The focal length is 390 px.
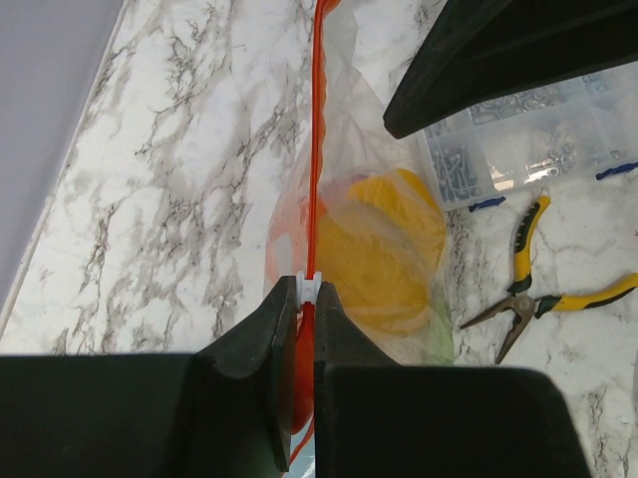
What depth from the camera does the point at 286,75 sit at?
0.432 metres

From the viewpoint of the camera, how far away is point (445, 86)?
115mm

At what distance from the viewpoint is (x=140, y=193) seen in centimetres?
43.3

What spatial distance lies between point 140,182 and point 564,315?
17.98 inches

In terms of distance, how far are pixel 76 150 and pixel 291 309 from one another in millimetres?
458

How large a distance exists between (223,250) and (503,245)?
282 mm

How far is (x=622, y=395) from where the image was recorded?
34.4cm

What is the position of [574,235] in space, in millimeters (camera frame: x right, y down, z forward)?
(242, -8, 370)

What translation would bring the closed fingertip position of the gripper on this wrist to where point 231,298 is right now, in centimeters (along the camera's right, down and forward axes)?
(-8.6, 3.7, 25.3)

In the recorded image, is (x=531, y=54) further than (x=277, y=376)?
Yes

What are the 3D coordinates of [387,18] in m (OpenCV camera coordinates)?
(0.072, -0.249, 0.428)

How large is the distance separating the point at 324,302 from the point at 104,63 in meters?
0.496

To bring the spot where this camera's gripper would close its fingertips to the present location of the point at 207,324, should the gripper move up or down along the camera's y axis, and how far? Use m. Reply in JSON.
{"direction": "down", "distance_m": 0.064}

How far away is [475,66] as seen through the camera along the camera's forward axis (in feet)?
0.359

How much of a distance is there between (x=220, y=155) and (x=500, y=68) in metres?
0.359

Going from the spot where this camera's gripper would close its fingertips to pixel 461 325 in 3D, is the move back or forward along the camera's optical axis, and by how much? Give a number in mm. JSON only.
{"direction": "forward", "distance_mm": 221}

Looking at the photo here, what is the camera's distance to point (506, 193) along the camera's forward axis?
375mm

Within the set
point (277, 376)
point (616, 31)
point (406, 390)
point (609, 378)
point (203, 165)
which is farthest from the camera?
point (203, 165)

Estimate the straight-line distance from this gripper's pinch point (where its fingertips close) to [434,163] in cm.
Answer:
27.9

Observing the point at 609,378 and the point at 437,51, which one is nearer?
the point at 437,51

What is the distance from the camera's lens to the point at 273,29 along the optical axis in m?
0.443

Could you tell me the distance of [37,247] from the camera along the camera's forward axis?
1.440 ft

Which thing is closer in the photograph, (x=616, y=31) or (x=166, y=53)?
(x=616, y=31)

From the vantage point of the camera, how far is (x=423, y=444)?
0.030 meters

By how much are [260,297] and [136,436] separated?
374 millimetres

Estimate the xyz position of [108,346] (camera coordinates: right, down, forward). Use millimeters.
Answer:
(-227, 109, 411)

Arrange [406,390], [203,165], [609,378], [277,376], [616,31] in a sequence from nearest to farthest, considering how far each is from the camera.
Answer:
[406,390] < [277,376] < [616,31] < [609,378] < [203,165]
